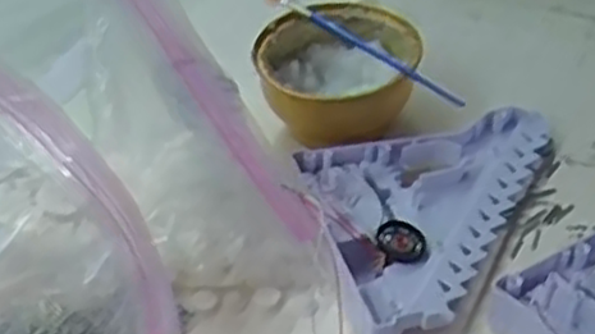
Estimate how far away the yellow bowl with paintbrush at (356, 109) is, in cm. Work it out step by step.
Edge pixels: (250, 56), (422, 54)
Actual size across the view: about 10.8 cm
Size in the image = sqrt((422 - 250)^2 + (56 - 54)^2) = 172 px
Focal length: about 880 px
Distance = focal length * actual size / size in the image = 880 * 10.8 / 172 = 55.3 cm
